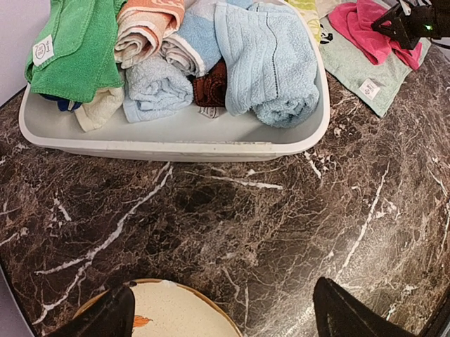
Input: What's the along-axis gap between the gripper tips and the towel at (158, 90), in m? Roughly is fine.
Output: 0.23 meters
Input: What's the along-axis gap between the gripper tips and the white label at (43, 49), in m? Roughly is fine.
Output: 0.14 meters
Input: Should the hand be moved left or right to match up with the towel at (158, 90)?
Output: left
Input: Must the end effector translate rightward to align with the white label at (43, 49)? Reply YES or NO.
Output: NO
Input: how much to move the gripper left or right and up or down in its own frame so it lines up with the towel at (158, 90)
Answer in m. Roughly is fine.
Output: left by 0.08 meters, up by 0.06 meters
